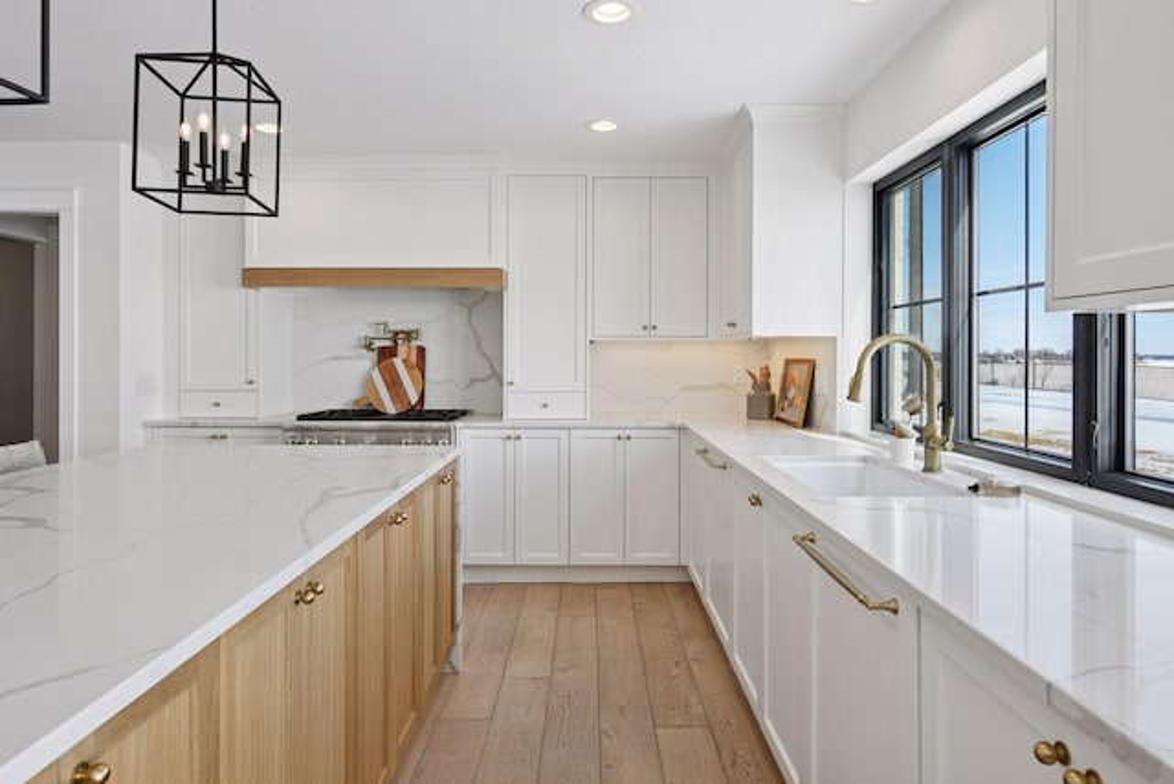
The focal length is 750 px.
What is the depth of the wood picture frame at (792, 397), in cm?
386.7
